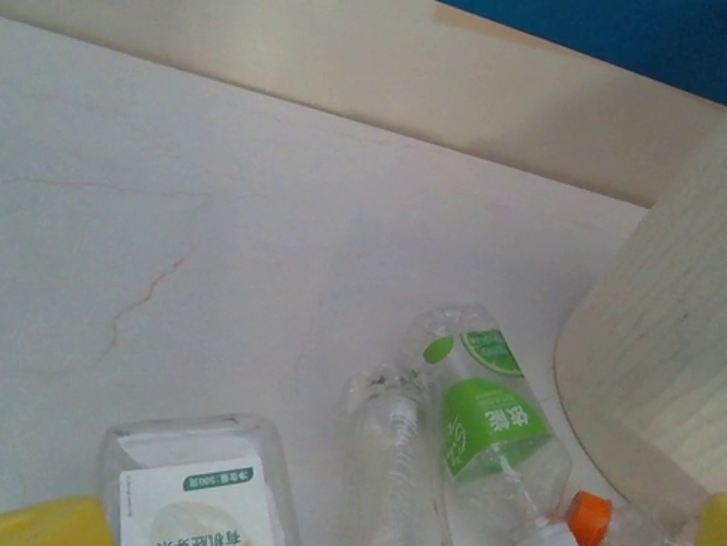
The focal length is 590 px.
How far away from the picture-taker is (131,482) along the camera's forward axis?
0.247m

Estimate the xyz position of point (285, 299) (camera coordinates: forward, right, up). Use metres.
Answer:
(0.405, -0.053, -0.018)

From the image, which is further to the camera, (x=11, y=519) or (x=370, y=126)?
(x=370, y=126)

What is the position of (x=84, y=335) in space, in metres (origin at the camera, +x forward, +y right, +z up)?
(0.345, -0.161, -0.036)

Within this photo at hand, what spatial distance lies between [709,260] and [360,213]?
0.876 ft

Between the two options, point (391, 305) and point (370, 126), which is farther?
point (370, 126)

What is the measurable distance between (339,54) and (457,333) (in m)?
0.303

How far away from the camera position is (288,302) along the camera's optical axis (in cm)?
40.4

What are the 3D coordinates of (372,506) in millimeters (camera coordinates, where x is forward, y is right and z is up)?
(284, 4, -115)

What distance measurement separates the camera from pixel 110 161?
445 mm

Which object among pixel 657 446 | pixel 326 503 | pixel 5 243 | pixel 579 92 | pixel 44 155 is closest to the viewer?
pixel 326 503

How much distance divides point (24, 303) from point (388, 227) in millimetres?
263

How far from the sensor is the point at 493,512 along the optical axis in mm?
319

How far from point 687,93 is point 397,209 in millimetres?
301

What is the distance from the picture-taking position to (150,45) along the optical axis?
21.14 inches

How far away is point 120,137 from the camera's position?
0.465m

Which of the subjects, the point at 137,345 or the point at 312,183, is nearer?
the point at 137,345

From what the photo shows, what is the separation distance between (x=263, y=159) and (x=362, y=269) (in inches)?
5.17

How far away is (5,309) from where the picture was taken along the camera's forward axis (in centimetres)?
34.2

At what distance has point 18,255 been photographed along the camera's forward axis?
36.8 cm

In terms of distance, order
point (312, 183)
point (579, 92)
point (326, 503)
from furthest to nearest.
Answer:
point (579, 92) → point (312, 183) → point (326, 503)

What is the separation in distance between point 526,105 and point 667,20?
135 millimetres

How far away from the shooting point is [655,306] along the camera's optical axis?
332mm
